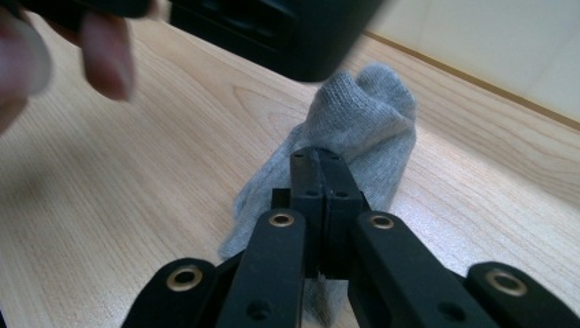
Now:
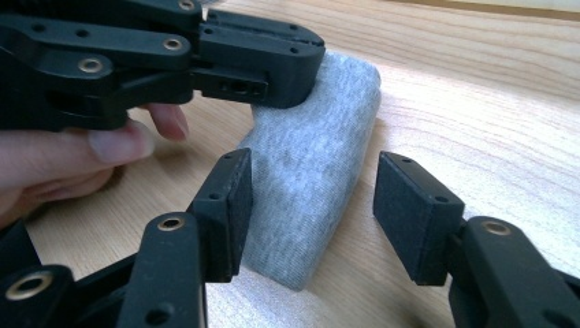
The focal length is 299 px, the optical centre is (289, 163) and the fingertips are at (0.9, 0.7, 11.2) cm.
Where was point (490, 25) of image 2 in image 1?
[474, 96]
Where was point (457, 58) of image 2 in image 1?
[444, 118]
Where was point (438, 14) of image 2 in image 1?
[433, 73]
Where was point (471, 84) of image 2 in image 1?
[452, 144]
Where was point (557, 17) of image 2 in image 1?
[525, 105]
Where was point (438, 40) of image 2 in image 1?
[430, 97]
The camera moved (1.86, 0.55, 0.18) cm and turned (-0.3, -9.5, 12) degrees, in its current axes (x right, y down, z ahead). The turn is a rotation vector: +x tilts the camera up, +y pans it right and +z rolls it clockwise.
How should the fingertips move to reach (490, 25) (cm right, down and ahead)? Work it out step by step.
In image 1: (474, 96)
Lens distortion: small
With the camera's turn undone = (474, 96) rotated by (0.3, 9.5, -12) degrees = (529, 39)
Shift in x = 529 - 490 = 39 px
Pixels from centre = 529 - 289 = 240 px
Depth = (focal length * move right - pixels from centre * move ahead) / shift = (299 * 1.86 - 240 * 0.18) / 39 = (556.14 - 43.2) / 39 = 512.94 / 39 = 13.2 cm
Right of the camera: about 9.0 cm
Down from the camera: about -6.2 cm
From the fingertips = (right, down, depth) - fingertips = (9.0, -6.2, 13.2) - (0.9, 0.7, 11.2) = (8.1, -6.9, 2.0) cm
If I closed now, would that point be between the fingertips? no
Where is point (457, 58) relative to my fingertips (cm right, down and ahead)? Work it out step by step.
In image 1: (444, 118)
Lens distortion: small
With the camera's turn undone = (444, 118) rotated by (0.3, 9.5, -12) degrees = (498, 71)
Shift in x = 498 - 457 = 41 px
Pixels from centre = 498 - 289 = 209 px
Depth = (focal length * move right - pixels from centre * move ahead) / shift = (299 * 1.86 - 209 * 0.18) / 41 = (556.14 - 37.62) / 41 = 518.52 / 41 = 12.6 cm
Right of the camera = (x - centre x) * depth / focal length = (457 - 289) * 12.6 / 299 = 7.1 cm
Down from the camera = (y - centre y) * depth / focal length = (58 - 163) * 12.6 / 299 = -4.4 cm
From the fingertips = (right, down, depth) - fingertips = (7.1, -4.4, 12.6) - (0.9, 0.7, 11.2) = (6.2, -5.1, 1.4) cm
If I closed now, would that point be between the fingertips? no
